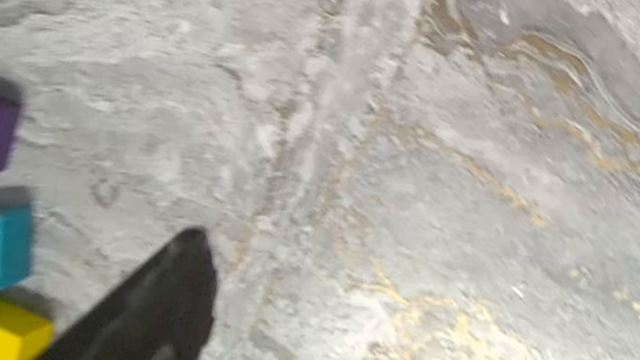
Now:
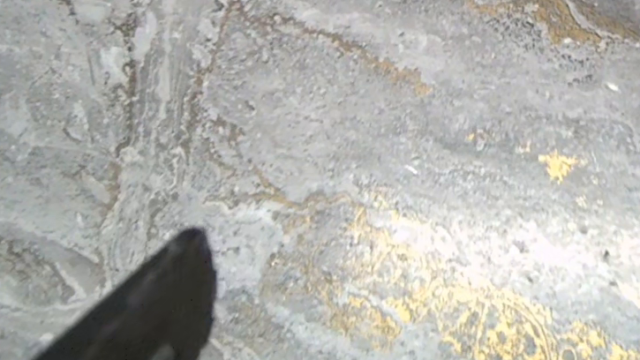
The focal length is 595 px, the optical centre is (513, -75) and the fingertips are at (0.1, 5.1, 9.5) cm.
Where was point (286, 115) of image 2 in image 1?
[412, 217]
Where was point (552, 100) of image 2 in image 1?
out of view
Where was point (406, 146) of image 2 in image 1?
[515, 268]
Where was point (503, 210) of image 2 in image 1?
[595, 346]
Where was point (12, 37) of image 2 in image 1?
[181, 97]
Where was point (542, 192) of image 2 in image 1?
[632, 337]
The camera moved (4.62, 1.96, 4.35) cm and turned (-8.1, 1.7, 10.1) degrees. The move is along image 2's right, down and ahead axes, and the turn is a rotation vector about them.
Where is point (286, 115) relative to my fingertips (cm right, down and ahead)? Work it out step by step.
Same point in image 1: (412, 217)
Lens distortion: small
Corrected for the turn = (412, 217) rotated by (8.1, -1.7, -10.1) degrees = (443, 134)
Parallax in x = 443 - 286 = 157 px
Pixels from centre = 443 - 513 = -70 px
Depth = (focal length · move right - pixels from centre · move ahead) / parallax = (595 · 4.62 - (-70) · 4.35) / 157 = (2748.9 - (-304.5)) / 157 = 3053.4 / 157 = 19.4 cm
Right of the camera ≈ -7.4 cm
Down from the camera ≈ 5.8 cm
From the fingertips = (right, down, depth) - fingertips = (-7.4, 5.8, 19.4) - (0.1, 5.1, 9.5) = (-7.5, 0.7, 9.9) cm
Between the fingers? no
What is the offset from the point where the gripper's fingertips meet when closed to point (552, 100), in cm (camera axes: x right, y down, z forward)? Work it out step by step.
Same point in image 1: out of view, so can't triangulate
Estimated depth ≈ 17.8 cm
Right of the camera ≈ 1.2 cm
Down from the camera ≈ 4.9 cm
From the fingertips = (right, down, depth) - fingertips = (1.2, 4.9, 17.8) - (0.1, 5.1, 9.5) = (1.1, -0.2, 8.3) cm
Between the fingers? no
